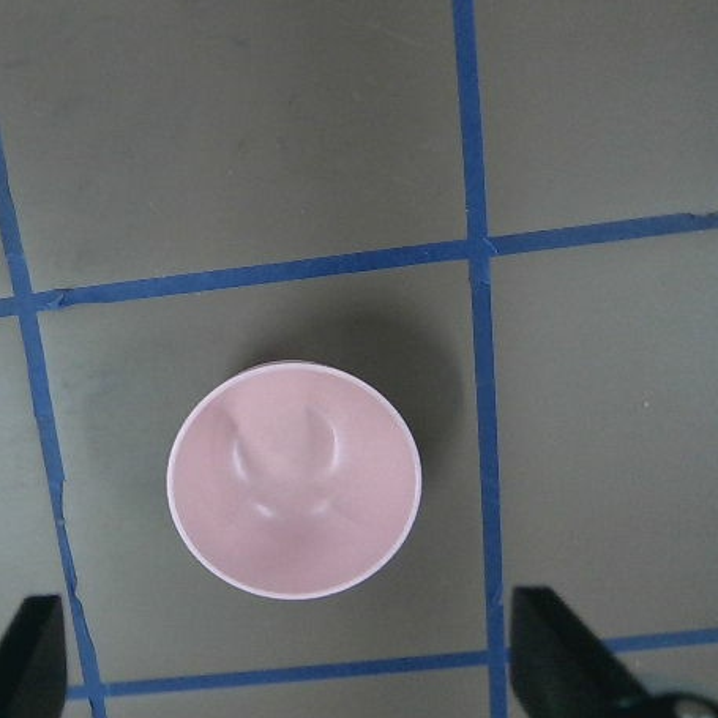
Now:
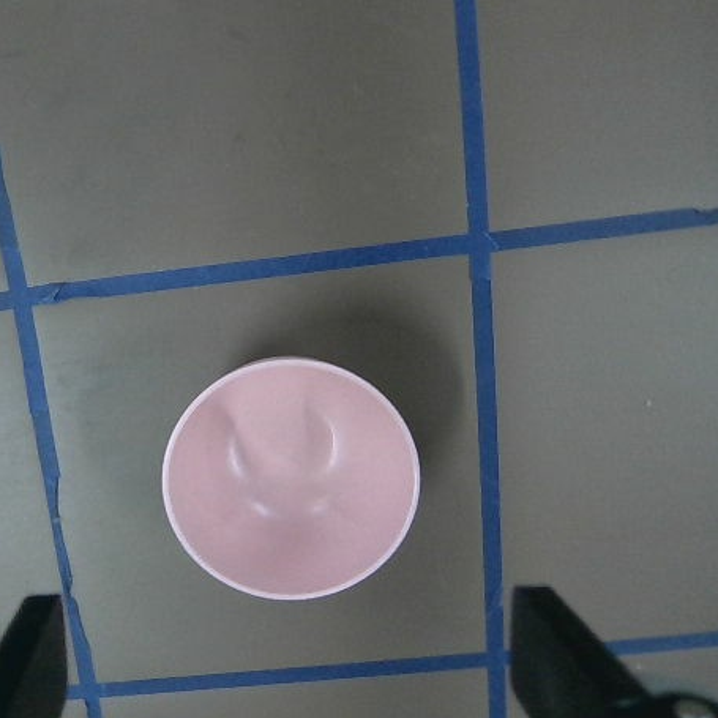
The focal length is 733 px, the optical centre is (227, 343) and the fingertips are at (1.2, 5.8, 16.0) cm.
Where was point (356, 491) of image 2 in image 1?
[357, 492]
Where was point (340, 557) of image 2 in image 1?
[342, 557]
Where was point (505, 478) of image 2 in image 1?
[505, 479]
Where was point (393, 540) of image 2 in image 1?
[395, 540]
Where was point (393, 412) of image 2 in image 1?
[394, 414]
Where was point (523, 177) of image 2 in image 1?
[520, 182]
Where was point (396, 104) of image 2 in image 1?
[397, 112]
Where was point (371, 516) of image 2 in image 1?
[373, 517]
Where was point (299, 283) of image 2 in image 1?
[300, 288]
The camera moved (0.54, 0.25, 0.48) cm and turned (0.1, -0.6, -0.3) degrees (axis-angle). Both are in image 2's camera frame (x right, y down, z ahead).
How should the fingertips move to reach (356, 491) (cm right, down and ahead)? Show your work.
In image 1: (357, 492)
Lens distortion: small
With the camera's turn undone = (357, 492) rotated by (-0.1, 0.6, 0.3) degrees = (364, 494)
Shift in x = 364 - 356 = 8 px, too small to triangulate
Depth by eye ≈ 36.0 cm
Right of the camera = (x - centre x) * depth / focal length = (356 - 227) * 36.0 / 733 = 6.3 cm
Down from the camera = (y - centre y) * depth / focal length = (491 - 343) * 36.0 / 733 = 7.3 cm
From the fingertips = (right, down, depth) - fingertips = (6.3, 7.3, 36.0) - (1.2, 5.8, 16.0) = (5.1, 1.5, 20.0) cm
Would closing now pinch that exact spot? no
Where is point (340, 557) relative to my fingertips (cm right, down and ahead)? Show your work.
In image 1: (342, 557)
Lens distortion: small
With the camera's turn undone = (342, 557) rotated by (-0.1, 0.6, 0.3) degrees = (349, 559)
Shift in x = 349 - 340 = 9 px, too small to triangulate
Depth by eye ≈ 35.6 cm
Right of the camera = (x - centre x) * depth / focal length = (340 - 227) * 35.6 / 733 = 5.5 cm
Down from the camera = (y - centre y) * depth / focal length = (557 - 343) * 35.6 / 733 = 10.4 cm
From the fingertips = (right, down, depth) - fingertips = (5.5, 10.4, 35.6) - (1.2, 5.8, 16.0) = (4.3, 4.6, 19.6) cm
Would closing now pinch that exact spot? no
